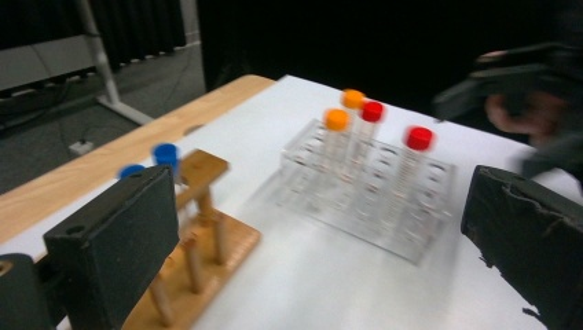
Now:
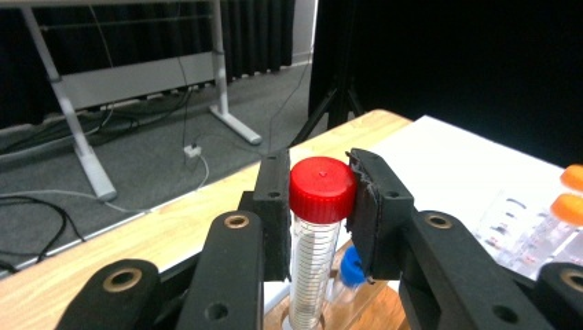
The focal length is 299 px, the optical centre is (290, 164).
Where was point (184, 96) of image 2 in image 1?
[63, 89]
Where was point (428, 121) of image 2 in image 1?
[289, 79]
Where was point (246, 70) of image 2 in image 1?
[136, 54]
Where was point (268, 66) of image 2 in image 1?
[160, 48]
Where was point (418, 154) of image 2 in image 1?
[276, 108]
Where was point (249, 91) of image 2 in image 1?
[142, 76]
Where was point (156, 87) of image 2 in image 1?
[17, 80]
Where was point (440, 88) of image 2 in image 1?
[320, 53]
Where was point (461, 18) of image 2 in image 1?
out of view
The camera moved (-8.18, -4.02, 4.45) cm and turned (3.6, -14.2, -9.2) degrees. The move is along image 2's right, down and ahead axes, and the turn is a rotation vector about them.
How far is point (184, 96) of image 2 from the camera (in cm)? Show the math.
In image 1: (63, 89)
Lens distortion: small
With the camera's turn undone = (63, 89) rotated by (-3.6, 14.2, 9.2) degrees = (176, 92)
Disparity in x = 176 − 184 = -8 px, too small to triangulate
Estimated depth ≈ 199.6 cm
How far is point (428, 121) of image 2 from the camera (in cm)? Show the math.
In image 1: (289, 79)
Lens distortion: small
With the camera's turn undone = (289, 79) rotated by (-3.6, 14.2, 9.2) degrees = (376, 103)
Disparity in x = 376 − 428 = -52 px
Pixels from centre = 376 − 290 = 86 px
Depth = (focal length × move right − pixels from centre × move ahead) ÷ disparity = (299 × (-8.18) − 86 × 4.45) ÷ (-52) = (-2445.82 − 382.7) ÷ (-52) = -2828.52 ÷ (-52) = 54.4 cm
